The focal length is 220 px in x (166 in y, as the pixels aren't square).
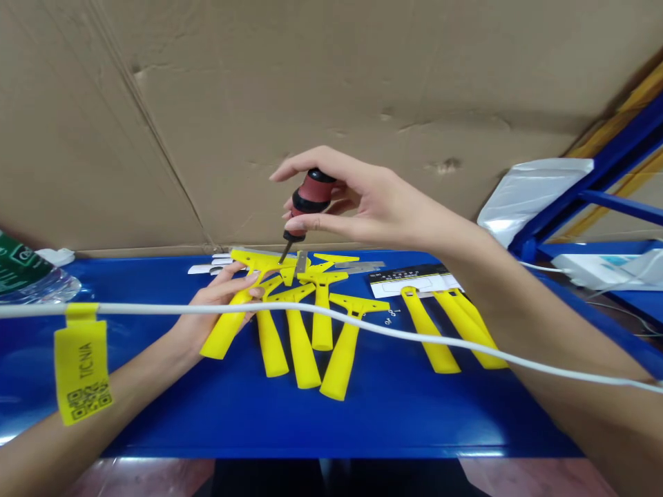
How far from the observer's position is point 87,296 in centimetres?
35.1

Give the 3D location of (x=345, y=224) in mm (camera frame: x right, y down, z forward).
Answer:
(10, -26, 186)

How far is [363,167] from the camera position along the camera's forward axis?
0.530ft

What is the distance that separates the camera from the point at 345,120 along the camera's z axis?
0.998ft

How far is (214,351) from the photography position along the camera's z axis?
226 mm

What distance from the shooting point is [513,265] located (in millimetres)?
196

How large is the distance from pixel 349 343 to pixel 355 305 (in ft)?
0.266

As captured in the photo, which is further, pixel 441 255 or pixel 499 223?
pixel 499 223

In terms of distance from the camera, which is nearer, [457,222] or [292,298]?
[457,222]

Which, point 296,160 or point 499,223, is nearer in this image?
point 296,160

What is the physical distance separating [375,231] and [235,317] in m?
0.217

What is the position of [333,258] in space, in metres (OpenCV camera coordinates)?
(0.002, 0.030, 0.490)

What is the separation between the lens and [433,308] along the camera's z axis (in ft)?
1.292

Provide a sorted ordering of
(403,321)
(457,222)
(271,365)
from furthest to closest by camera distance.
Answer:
1. (403,321)
2. (271,365)
3. (457,222)

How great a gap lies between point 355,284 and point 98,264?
0.609 m

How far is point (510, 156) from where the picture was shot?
0.397m

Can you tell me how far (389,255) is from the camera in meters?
0.512

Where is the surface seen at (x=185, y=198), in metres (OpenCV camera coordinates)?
(-0.266, -0.122, 0.359)

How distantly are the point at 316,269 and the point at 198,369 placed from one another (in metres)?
0.284

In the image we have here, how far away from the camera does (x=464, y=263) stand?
0.643 ft

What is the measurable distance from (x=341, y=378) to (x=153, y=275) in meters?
0.418

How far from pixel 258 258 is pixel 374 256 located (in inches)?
10.95

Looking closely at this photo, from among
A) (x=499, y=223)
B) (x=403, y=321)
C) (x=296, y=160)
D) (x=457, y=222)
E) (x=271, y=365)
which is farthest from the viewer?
(x=499, y=223)
